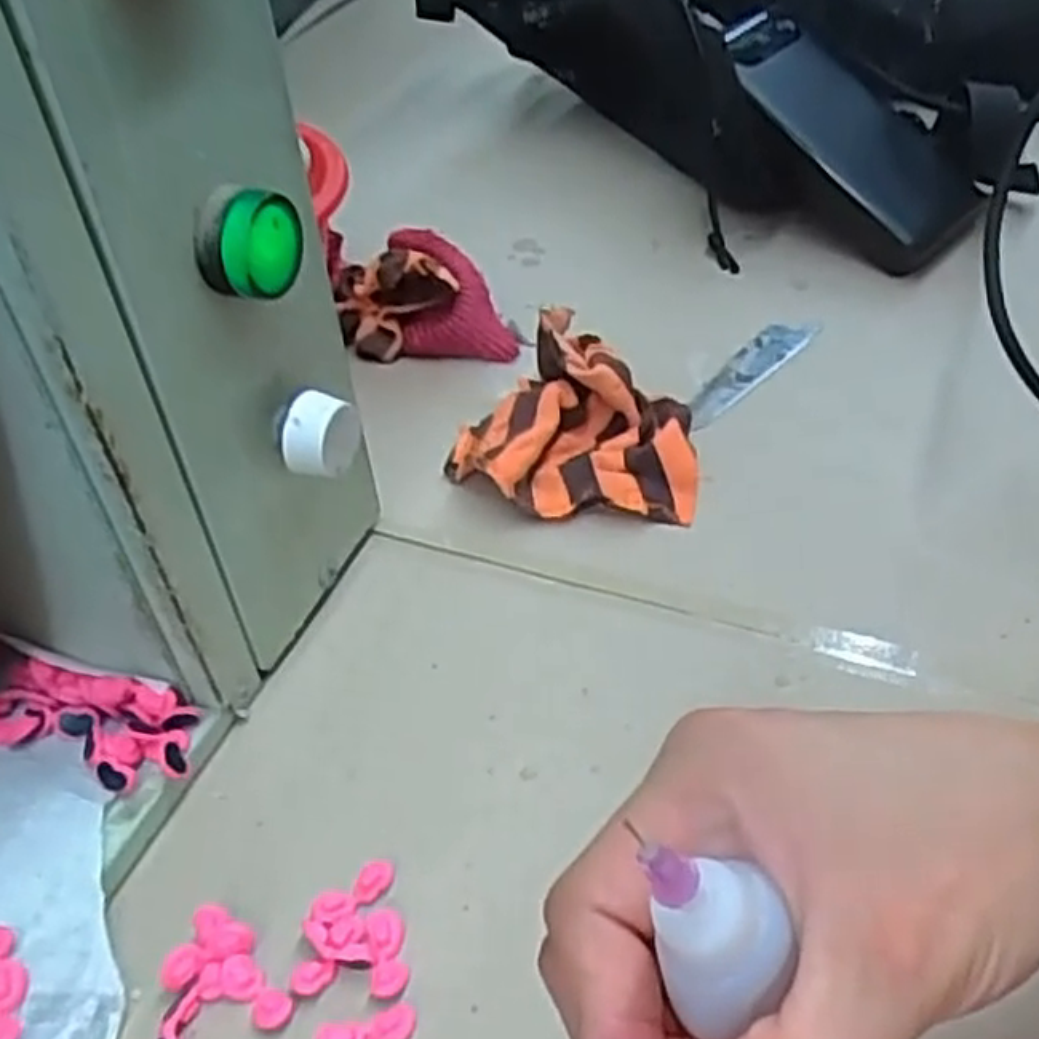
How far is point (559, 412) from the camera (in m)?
0.43
